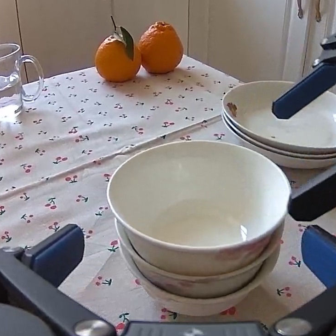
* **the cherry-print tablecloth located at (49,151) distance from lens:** 40.4 cm
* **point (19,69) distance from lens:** 45.8 cm
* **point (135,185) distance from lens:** 22.9 cm
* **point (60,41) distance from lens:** 118.8 cm
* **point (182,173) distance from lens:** 24.9 cm
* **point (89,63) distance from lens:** 131.0 cm
